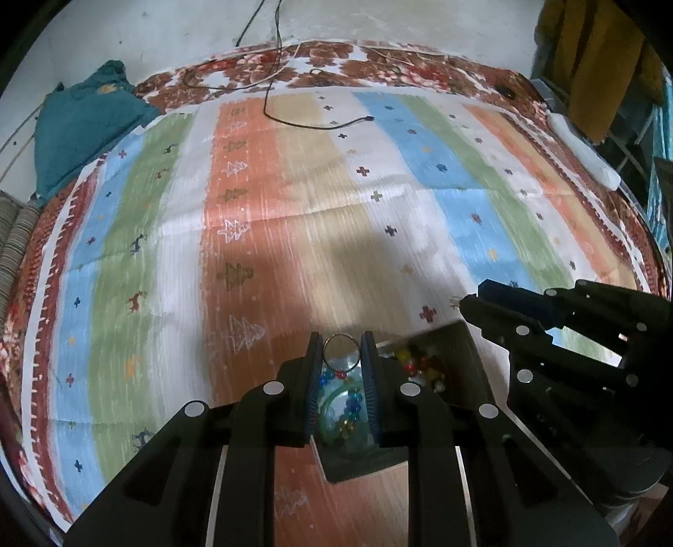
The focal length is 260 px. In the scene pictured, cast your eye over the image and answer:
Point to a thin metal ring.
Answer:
(342, 352)

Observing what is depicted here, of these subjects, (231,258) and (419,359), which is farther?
(231,258)

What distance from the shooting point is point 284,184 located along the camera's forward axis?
337 millimetres

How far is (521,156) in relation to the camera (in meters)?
0.481

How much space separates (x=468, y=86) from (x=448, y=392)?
0.963m

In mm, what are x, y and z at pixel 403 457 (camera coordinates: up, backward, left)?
(-125, -144, -43)

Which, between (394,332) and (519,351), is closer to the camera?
(519,351)

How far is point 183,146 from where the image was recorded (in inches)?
14.75

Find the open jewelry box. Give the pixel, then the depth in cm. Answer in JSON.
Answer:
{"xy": [463, 337], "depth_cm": 19.5}

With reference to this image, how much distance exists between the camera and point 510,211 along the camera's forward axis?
361 millimetres

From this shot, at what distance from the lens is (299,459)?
18.1 cm

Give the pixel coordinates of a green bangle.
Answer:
(337, 404)

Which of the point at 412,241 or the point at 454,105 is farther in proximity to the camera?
the point at 454,105

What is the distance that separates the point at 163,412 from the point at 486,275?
397mm

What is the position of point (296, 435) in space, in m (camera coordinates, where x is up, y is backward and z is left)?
(-0.045, -0.063, 0.013)

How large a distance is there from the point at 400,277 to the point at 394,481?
8.37 inches

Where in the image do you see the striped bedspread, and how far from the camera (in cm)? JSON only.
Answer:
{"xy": [295, 211], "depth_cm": 31.6}

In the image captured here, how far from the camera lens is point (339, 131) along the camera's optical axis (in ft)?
1.366

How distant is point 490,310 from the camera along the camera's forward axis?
0.121 metres

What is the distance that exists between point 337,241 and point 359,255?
0.101 feet

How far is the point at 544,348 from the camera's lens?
8.3 cm
